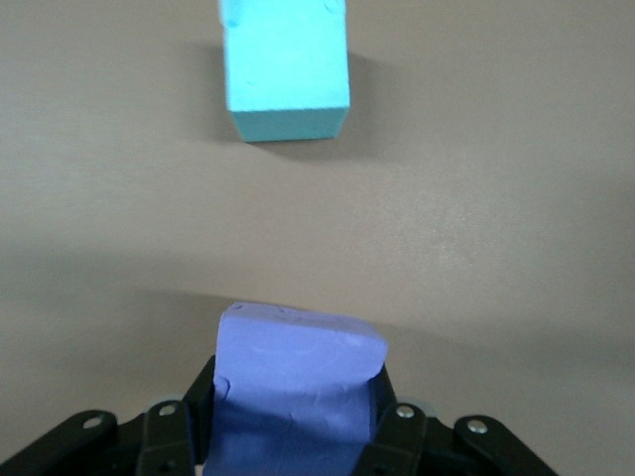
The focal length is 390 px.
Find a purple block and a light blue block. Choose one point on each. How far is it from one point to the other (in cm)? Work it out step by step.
Purple block: at (294, 406), depth ≈ 12.7 cm
Light blue block: at (285, 45), depth ≈ 18.6 cm
Offset in the image plane ≈ 15.0 cm
Depth offset = 18.6 − 12.7 = 5.9 cm
Straight-line distance = √(offset in the image plane² + depth offset²) = √(15.0² + 5.9²) = 16.1 cm
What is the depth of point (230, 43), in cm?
18.3
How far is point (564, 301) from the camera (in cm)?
25.5
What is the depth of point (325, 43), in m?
0.187
